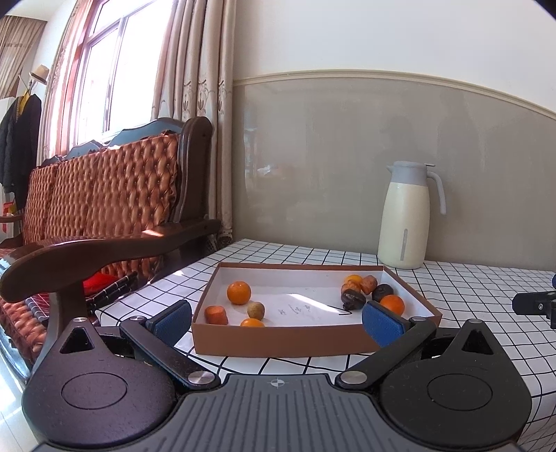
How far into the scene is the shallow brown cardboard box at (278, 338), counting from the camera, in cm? 28.7 centimeters.
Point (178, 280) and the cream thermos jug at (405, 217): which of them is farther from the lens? The cream thermos jug at (405, 217).
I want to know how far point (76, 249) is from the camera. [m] 0.346 meters.
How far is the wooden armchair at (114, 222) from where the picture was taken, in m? 0.777 meters.
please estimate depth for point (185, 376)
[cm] 6.0 centimeters.
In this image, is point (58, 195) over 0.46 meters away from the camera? Yes.
